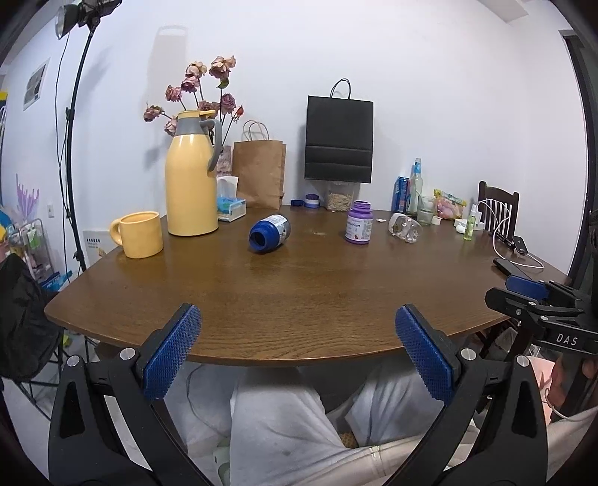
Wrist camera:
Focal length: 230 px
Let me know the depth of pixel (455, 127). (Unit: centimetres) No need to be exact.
88
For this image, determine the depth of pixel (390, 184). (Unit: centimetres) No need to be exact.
97
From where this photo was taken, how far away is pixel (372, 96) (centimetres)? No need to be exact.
83
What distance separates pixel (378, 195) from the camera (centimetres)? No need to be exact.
99
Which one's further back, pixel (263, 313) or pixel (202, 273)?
pixel (202, 273)
